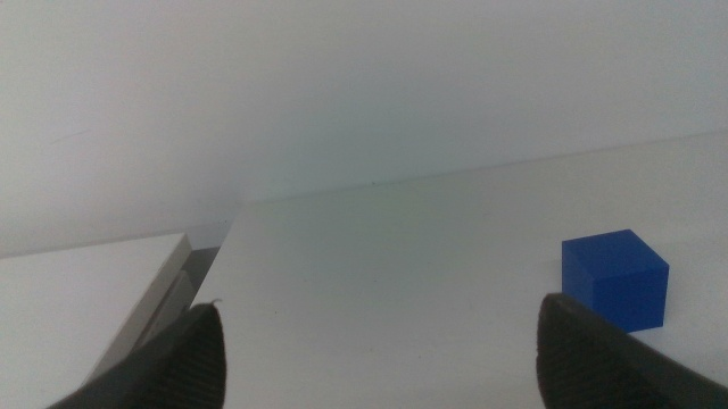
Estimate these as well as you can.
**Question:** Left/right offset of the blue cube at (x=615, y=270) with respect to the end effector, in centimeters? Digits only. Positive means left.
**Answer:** -16.0

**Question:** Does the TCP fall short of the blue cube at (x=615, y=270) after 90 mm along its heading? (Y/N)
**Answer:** Y

